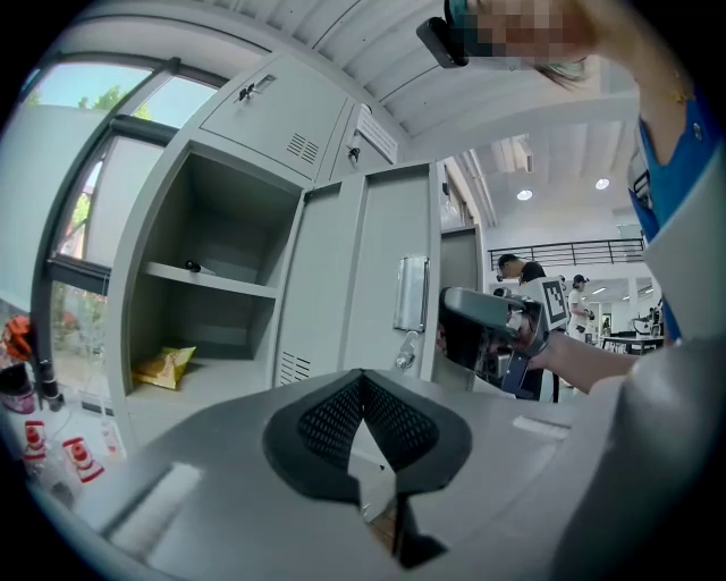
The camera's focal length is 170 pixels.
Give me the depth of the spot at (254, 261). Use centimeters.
59.7 centimeters

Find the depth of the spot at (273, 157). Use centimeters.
27.1 centimeters

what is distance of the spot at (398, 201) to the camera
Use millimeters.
237 millimeters

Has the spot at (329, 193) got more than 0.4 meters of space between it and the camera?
no

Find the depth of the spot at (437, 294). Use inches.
7.4 inches

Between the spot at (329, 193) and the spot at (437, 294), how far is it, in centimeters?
26.6 centimeters

